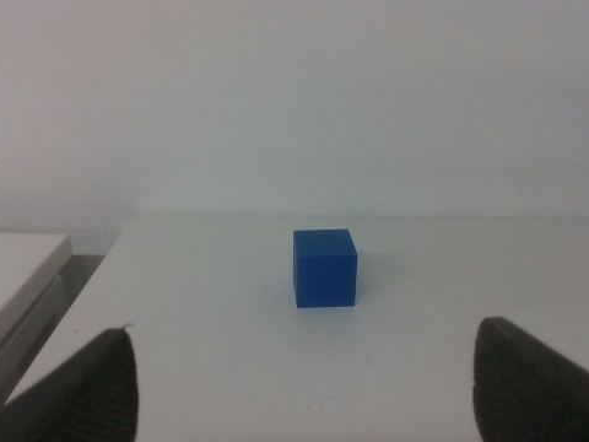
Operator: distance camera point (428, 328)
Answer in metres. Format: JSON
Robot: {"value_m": 0.45}
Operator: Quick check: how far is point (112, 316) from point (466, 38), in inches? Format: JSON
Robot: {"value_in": 17}
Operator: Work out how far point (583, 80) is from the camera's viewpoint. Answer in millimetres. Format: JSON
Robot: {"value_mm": 570}
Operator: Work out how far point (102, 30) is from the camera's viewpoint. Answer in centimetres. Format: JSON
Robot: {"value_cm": 55}
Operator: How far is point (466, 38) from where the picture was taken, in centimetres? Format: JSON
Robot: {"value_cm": 55}
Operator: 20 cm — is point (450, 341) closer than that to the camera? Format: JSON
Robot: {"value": false}
